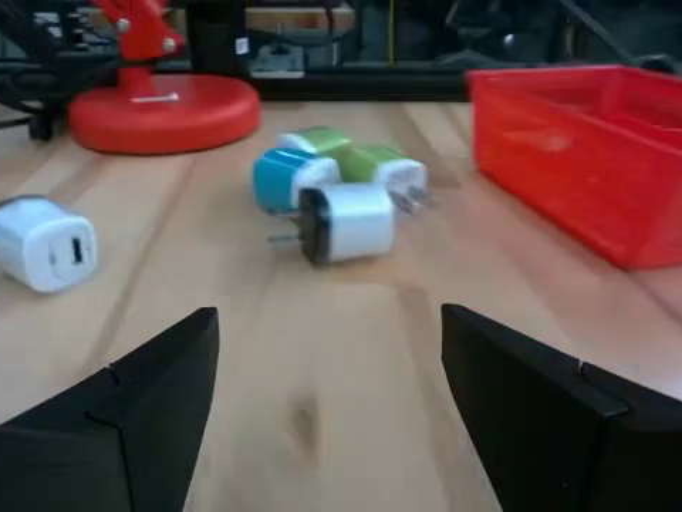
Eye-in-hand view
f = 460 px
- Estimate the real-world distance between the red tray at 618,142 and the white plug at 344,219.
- approximately 0.112 metres
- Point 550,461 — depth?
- approximately 0.072 metres
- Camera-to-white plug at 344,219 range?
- approximately 0.189 metres
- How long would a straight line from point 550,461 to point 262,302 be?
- approximately 0.123 metres
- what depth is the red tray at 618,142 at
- approximately 0.193 metres
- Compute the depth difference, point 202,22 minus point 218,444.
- approximately 0.270 metres
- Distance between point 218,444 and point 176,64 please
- approximately 0.415 metres
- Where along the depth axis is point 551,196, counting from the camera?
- approximately 0.241 metres
